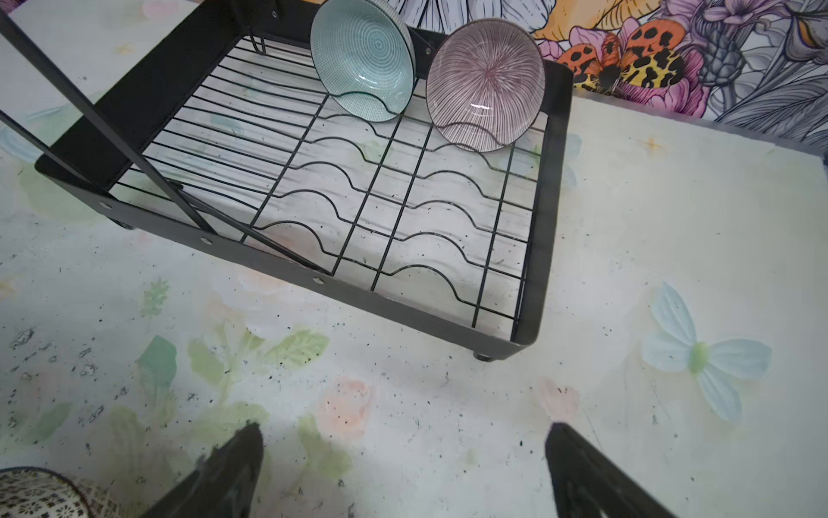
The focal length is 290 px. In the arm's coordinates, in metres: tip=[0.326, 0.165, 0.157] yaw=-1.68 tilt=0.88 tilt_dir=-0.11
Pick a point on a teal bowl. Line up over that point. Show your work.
Teal bowl: pixel (360, 40)
Going straight down, the gripper lands at: (401, 421)
Gap right in the picture ≈ -0.044 m
Gap up in the picture ≈ 0.340 m
Picture right, in the arm's axes = (cos(yaw), sin(yaw)) = (cos(-1.68), sin(-1.68)) = (-0.109, -0.994)
Picture up, in the arm's axes = (-sin(yaw), cos(yaw)) = (0.994, -0.109)
Move = gap right × picture right + gap up × picture up = -0.044 × (-0.109, -0.994) + 0.340 × (0.994, -0.109) = (0.343, 0.007) m
Goal = tip + move = (0.326, 0.165) + (0.343, 0.007) = (0.669, 0.172) m
Length of the move = √(0.343² + 0.007²) = 0.343 m
Lined up already (within 0.02 m)? 0.343 ≥ 0.02, so no
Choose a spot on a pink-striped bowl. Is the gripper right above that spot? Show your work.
Pink-striped bowl: pixel (487, 80)
Going straight down, the gripper lands at: (401, 421)
Gap right in the picture ≈ 0.091 m
Gap up in the picture ≈ 0.313 m
Picture right, in the arm's axes = (cos(yaw), sin(yaw)) = (cos(-1.68), sin(-1.68)) = (-0.109, -0.994)
Picture up, in the arm's axes = (-sin(yaw), cos(yaw)) = (0.994, -0.109)
Move = gap right × picture right + gap up × picture up = 0.091 × (-0.109, -0.994) + 0.313 × (0.994, -0.109) = (0.301, -0.125) m
Goal = tip + move = (0.326, 0.165) + (0.301, -0.125) = (0.627, 0.040) m
Length of the move = √(0.301² + (-0.125)²) = 0.326 m
Lined up (within 0.02 m)? 0.326 ≥ 0.02, so no
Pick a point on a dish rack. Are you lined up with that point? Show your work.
Dish rack: pixel (217, 153)
Going straight down, the gripper lands at: (401, 421)
Gap right in the picture ≈ -0.209 m
Gap up in the picture ≈ 0.256 m
Picture right, in the arm's axes = (cos(yaw), sin(yaw)) = (cos(-1.68), sin(-1.68)) = (-0.109, -0.994)
Picture up, in the arm's axes = (-sin(yaw), cos(yaw)) = (0.994, -0.109)
Move = gap right × picture right + gap up × picture up = -0.209 × (-0.109, -0.994) + 0.256 × (0.994, -0.109) = (0.277, 0.180) m
Goal = tip + move = (0.326, 0.165) + (0.277, 0.180) = (0.603, 0.345) m
Length of the move = √(0.277² + 0.180²) = 0.330 m
Lined up (within 0.02 m)? 0.330 ≥ 0.02, so no
